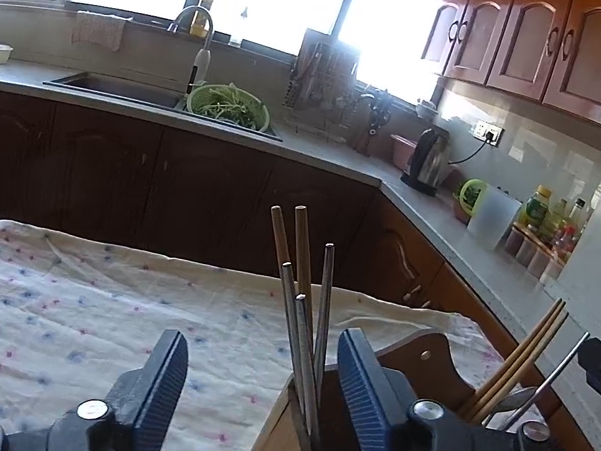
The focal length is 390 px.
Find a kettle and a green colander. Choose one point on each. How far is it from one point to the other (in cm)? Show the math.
Kettle: pixel (426, 161), depth ≈ 125.8 cm
Green colander: pixel (224, 104), depth ≈ 131.6 cm
Gap in the image plane ≈ 74.8 cm
Depth gap = 131.6 - 125.8 = 5.8 cm
Straight-line distance = √(gap in the image plane² + depth gap²) = √(74.8² + 5.8²) = 75.0 cm
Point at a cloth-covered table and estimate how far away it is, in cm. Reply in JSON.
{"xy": [40, 329], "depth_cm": 32.4}
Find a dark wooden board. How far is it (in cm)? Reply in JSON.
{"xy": [420, 360], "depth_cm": 20.1}
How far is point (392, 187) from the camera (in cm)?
115.9
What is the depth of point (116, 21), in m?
1.339
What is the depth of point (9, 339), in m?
0.296
